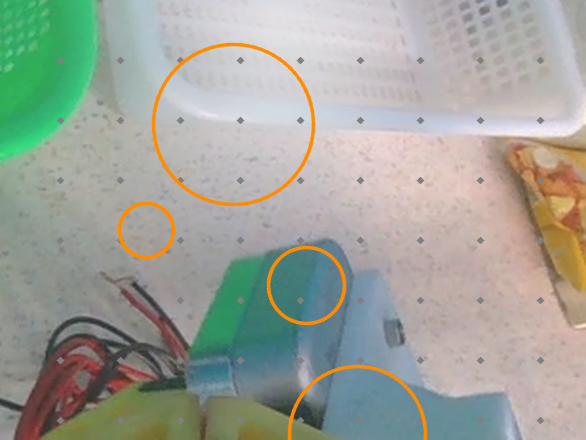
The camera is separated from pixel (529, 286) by 24 inches.
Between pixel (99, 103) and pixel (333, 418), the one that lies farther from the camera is pixel (99, 103).
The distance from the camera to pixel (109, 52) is 16 inches.
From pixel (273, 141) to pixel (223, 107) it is 6 inches.
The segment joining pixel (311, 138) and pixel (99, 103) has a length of 6 inches.
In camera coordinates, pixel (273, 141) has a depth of 19 inches.
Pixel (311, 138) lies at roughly 20 inches from the camera.
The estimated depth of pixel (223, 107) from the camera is 13 inches.
